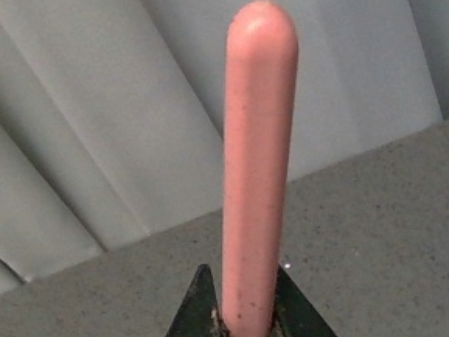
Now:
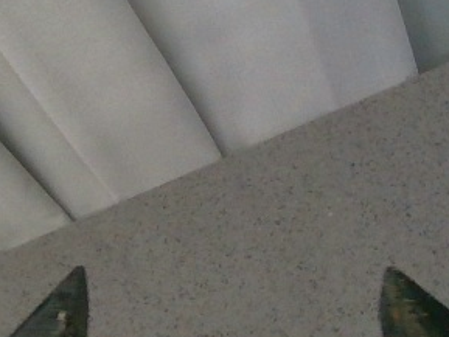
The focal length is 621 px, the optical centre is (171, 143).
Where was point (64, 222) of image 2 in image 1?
[97, 253]
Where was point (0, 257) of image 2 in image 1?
[34, 284]
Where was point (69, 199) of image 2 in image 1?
[102, 230]
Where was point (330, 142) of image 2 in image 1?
[356, 183]
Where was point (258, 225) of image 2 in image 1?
[286, 263]
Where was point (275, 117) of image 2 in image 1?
[303, 157]
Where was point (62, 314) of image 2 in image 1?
on the gripper
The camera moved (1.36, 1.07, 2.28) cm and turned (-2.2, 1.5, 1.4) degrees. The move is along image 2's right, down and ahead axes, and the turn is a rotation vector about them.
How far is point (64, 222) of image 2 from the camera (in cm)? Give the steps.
Same point in image 1: (97, 253)
Lens distortion: small
Corrected for the turn = (97, 253) rotated by (2.2, -1.5, -1.4) degrees = (83, 231)
Disparity in x = 83 - 64 = 19 px
Pixels from centre = 83 - 171 = -88 px
Depth = (focal length × move right - pixels from centre × move ahead) / disparity = (621 × 1.36 - (-88) × 2.28) / 19 = (844.56 - (-200.64)) / 19 = 1045.2 / 19 = 55.0 cm
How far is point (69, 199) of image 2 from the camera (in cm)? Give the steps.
Same point in image 1: (102, 230)
Lens distortion: small
Corrected for the turn = (102, 230) rotated by (2.2, -1.5, -1.4) degrees = (88, 208)
Disparity in x = 88 - 69 = 19 px
Pixels from centre = 88 - 171 = -83 px
Depth = (focal length × move right - pixels from centre × move ahead) / disparity = (621 × 1.36 - (-83) × 2.28) / 19 = (844.56 - (-189.24)) / 19 = 1033.8 / 19 = 54.4 cm
